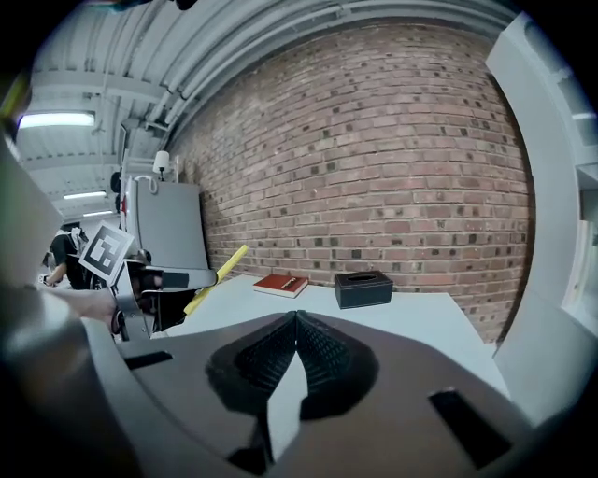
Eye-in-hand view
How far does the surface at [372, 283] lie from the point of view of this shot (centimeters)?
45.8 cm from the camera.
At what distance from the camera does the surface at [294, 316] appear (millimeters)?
Roughly 102 mm.
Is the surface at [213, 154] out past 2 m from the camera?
nope
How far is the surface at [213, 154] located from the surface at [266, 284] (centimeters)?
The distance is about 110.6 cm.
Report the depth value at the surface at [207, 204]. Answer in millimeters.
Looks like 1055 mm.
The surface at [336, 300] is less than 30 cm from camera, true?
nope
